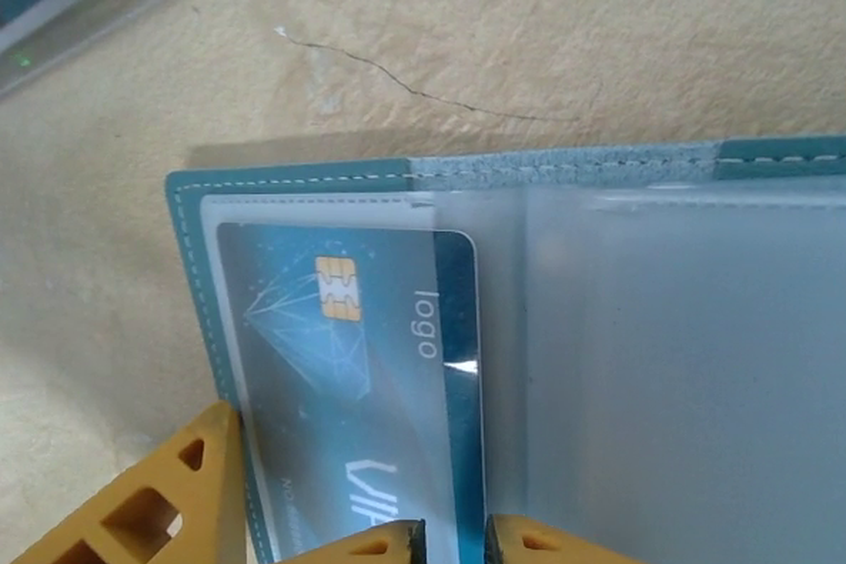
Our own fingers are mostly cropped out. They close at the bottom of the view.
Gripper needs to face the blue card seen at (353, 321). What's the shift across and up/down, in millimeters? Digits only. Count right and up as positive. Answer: (-18, +31)
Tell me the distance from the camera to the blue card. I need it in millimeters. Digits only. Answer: 97
